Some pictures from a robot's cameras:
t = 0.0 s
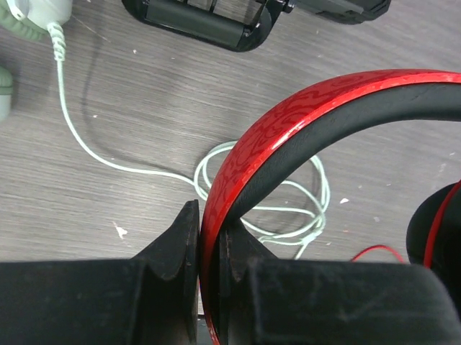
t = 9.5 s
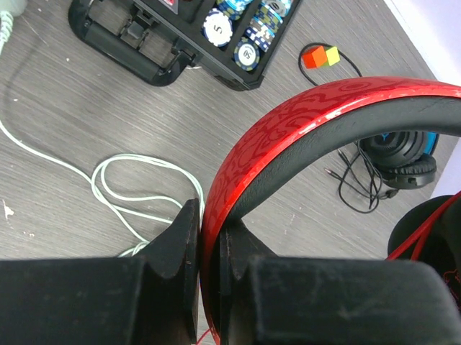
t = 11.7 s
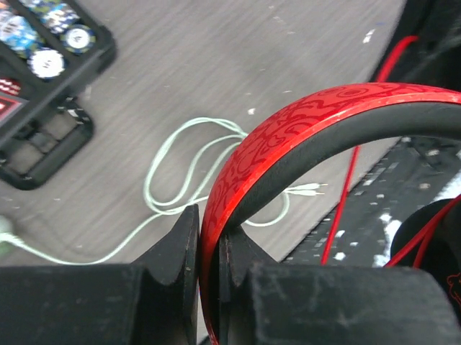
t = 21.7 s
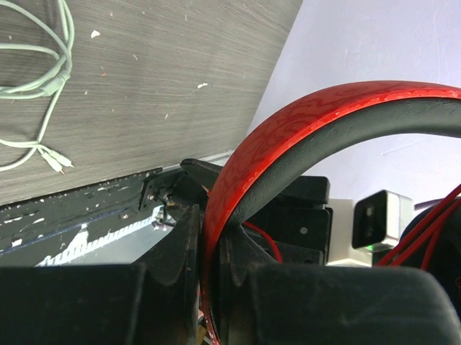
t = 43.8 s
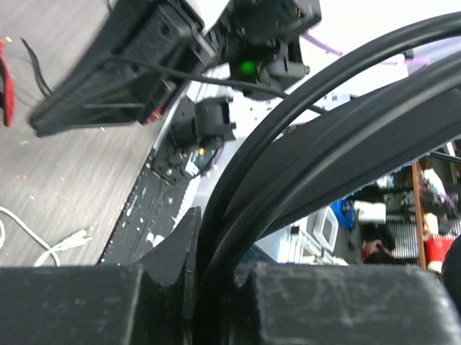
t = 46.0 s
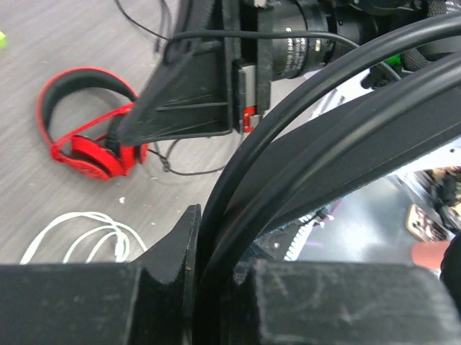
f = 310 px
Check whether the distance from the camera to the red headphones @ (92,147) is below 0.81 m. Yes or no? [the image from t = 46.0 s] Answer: yes
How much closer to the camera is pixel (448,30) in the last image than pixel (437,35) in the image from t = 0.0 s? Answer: 0.299 m
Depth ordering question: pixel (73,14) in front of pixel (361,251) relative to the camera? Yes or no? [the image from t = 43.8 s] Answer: yes
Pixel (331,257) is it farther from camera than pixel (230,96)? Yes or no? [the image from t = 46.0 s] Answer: yes
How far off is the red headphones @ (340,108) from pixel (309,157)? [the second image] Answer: approximately 0.017 m
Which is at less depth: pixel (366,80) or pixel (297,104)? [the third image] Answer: pixel (297,104)
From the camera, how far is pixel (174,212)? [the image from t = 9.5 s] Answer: approximately 0.448 m
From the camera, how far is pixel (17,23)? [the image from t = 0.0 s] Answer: approximately 0.198 m
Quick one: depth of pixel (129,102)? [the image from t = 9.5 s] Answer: approximately 0.392 m
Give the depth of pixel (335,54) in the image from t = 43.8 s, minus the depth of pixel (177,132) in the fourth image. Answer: -0.150 m
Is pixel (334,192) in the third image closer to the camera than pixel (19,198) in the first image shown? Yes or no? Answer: no
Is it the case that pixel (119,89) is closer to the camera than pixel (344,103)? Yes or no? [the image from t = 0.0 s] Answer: no
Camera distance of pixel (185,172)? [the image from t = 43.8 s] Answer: approximately 0.633 m
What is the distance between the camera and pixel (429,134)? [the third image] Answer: approximately 0.105 m
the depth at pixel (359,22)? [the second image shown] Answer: approximately 0.571 m
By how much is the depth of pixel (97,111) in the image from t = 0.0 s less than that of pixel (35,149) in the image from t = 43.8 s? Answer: 0.128 m
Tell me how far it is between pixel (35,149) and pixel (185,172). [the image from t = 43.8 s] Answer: approximately 0.280 m
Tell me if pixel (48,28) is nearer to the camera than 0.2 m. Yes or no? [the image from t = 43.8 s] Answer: no
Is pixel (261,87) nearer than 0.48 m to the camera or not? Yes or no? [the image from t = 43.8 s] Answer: yes
